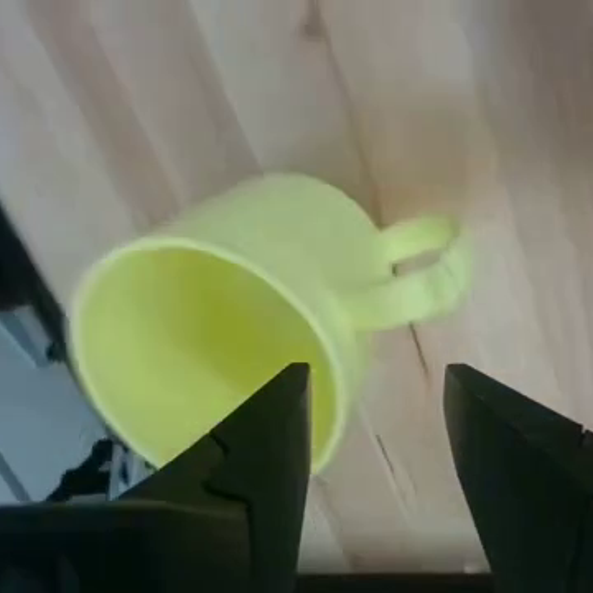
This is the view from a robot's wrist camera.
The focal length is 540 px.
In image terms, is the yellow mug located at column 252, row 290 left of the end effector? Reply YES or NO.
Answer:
YES
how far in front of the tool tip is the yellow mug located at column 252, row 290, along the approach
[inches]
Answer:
Around 3.7 in to go.
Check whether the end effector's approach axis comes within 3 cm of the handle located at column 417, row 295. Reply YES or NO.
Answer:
YES
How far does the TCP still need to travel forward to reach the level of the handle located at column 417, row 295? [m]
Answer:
Around 0.031 m to go.
